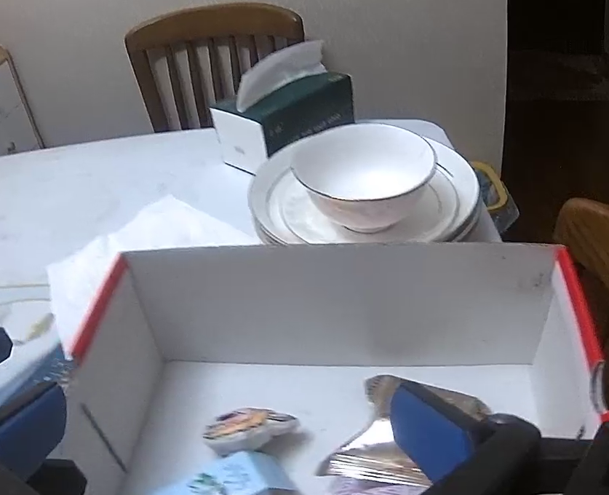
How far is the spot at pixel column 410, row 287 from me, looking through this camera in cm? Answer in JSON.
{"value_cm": 33.1}
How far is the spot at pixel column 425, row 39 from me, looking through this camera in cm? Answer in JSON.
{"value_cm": 124.5}
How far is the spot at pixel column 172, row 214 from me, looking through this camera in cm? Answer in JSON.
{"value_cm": 55.7}
